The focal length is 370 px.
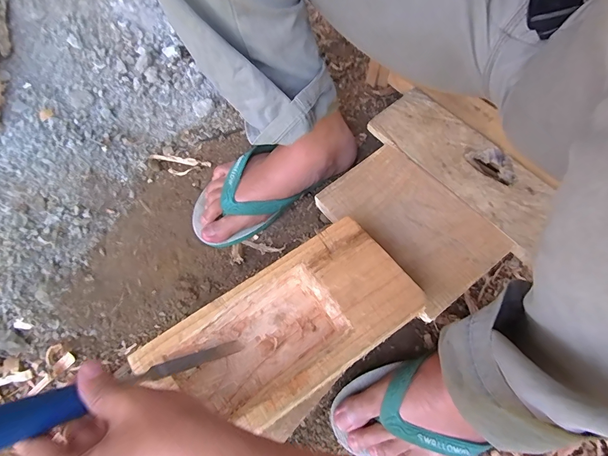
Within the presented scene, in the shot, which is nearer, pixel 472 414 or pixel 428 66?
pixel 472 414

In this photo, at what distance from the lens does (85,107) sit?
21.50 inches

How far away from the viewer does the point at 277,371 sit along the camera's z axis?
36.1 cm

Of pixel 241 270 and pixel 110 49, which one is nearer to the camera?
pixel 241 270

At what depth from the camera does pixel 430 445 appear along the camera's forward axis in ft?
1.161

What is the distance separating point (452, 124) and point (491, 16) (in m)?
0.172

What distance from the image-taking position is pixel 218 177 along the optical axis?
0.502 m

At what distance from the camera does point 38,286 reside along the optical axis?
0.441m

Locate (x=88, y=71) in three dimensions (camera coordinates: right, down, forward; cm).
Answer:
(-32.5, -23.7, 55.8)

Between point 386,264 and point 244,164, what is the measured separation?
0.238 m

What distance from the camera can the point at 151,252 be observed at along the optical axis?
47.8 centimetres

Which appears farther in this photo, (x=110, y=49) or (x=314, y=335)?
(x=110, y=49)

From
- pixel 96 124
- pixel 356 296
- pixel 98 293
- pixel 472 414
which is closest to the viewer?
pixel 472 414

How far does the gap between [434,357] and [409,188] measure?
19.1cm

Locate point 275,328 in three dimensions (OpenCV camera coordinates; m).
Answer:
(-0.030, 0.104, 0.379)

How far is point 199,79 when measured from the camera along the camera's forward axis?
0.577m

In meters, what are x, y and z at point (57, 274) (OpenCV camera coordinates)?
(-0.300, 0.057, 0.449)

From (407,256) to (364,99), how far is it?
30.9cm

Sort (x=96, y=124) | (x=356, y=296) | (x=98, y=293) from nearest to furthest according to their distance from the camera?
(x=356, y=296) → (x=98, y=293) → (x=96, y=124)

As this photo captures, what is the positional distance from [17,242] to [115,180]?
0.134 meters

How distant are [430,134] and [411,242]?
157 mm

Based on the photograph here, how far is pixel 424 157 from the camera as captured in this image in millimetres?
464

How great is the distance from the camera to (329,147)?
466 millimetres
